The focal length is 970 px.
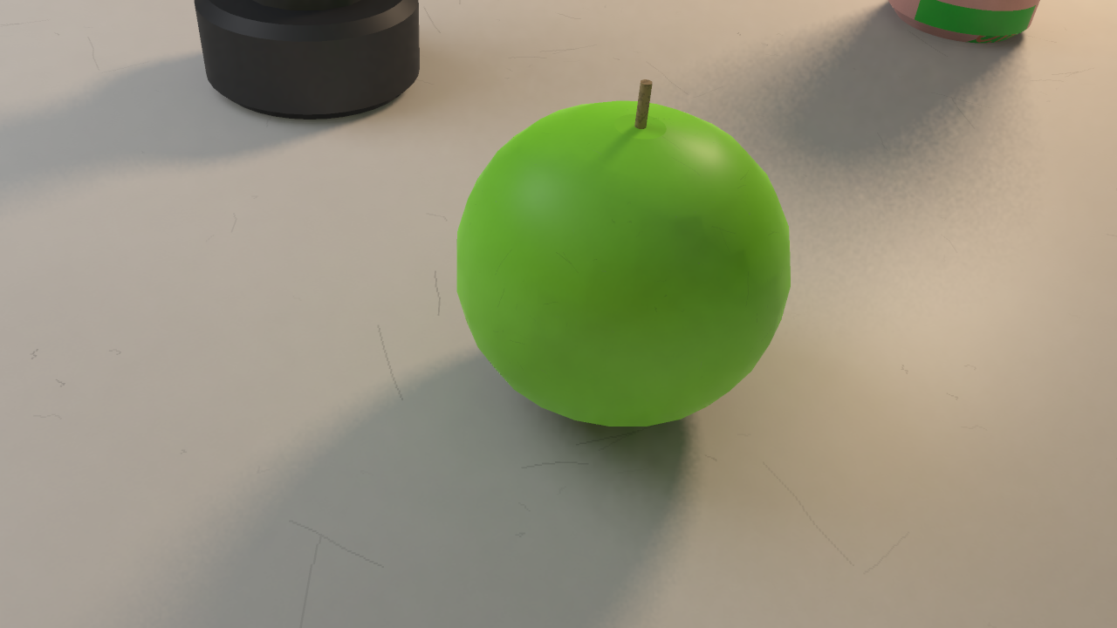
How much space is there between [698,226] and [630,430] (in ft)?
0.21

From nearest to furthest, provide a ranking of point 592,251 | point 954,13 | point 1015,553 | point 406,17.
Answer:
point 592,251
point 1015,553
point 406,17
point 954,13

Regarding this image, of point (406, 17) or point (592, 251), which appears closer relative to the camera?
point (592, 251)

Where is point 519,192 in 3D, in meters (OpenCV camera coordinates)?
(-0.008, -0.025, 0.202)

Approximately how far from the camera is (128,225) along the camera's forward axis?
28.9 centimetres

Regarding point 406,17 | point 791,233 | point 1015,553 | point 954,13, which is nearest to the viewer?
point 1015,553

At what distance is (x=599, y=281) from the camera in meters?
0.19

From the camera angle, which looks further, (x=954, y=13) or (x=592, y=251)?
(x=954, y=13)

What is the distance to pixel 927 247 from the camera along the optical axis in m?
0.31

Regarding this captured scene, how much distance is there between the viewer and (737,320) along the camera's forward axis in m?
0.20

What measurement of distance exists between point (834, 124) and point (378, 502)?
24.6cm

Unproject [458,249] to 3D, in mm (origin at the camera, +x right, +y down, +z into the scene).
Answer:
(-23, -15, 219)

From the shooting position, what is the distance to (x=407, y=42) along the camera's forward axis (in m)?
0.35

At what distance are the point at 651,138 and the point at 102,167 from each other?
20.0 centimetres

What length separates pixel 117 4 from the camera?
0.41 meters

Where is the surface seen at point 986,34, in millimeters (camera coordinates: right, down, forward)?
(195, -127, 441)

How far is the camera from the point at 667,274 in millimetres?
191

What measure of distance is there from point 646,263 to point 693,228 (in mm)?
12

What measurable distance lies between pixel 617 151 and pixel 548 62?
0.698ft

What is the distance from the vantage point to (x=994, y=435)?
24.5 cm

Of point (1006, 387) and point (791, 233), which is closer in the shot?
point (1006, 387)

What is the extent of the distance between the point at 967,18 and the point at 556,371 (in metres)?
0.33

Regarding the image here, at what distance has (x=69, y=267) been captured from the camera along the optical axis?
0.27 meters
